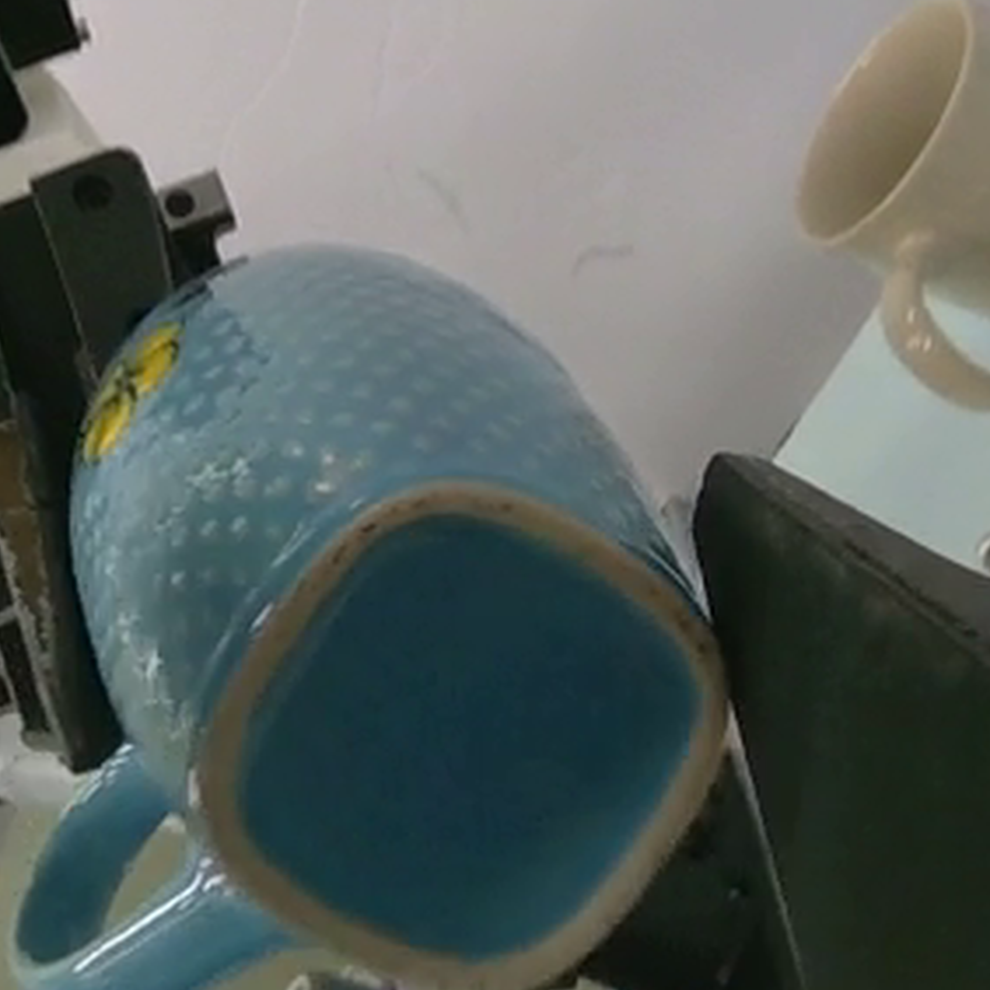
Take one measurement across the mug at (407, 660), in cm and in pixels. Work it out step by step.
Actual span ≈ 6.6 cm
Edge pixels: (90, 620), (725, 701)
Span in the image = √((725 − 90)² + (701 − 620)²) = 640 px
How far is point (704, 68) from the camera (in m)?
0.737
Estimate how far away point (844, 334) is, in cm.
78.8
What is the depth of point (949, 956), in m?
0.091
